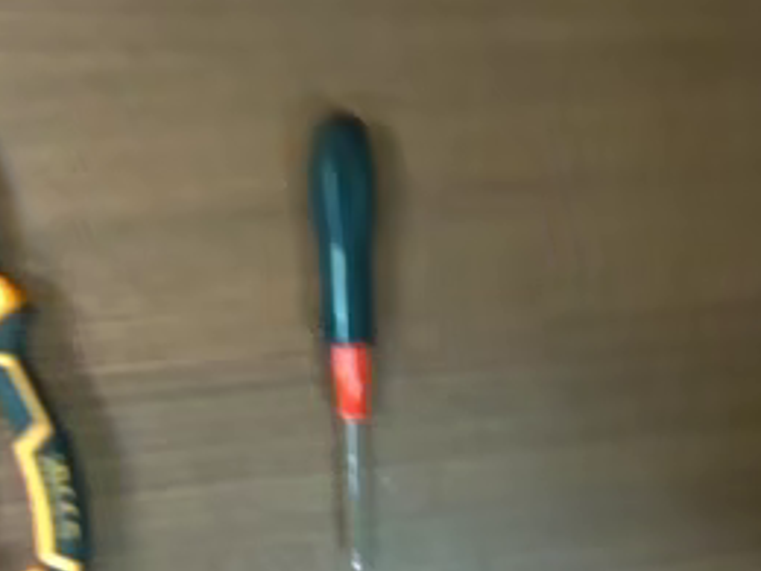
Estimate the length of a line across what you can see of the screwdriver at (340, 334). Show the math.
Real span ~ 13.8 cm
Edge pixels: (340, 112), (340, 531)
Apparent span = 531 - 112 = 419 px
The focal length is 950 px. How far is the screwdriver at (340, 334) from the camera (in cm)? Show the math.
Depth = focal length * real span / apparent span = 950 * 13.8 / 419 = 31.3 cm
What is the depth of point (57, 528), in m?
0.276
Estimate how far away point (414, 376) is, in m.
0.324
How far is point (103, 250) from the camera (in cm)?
30.4
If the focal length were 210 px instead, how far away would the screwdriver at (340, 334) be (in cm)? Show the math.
Depth = focal length * real span / apparent span = 210 * 13.8 / 419 = 6.9 cm
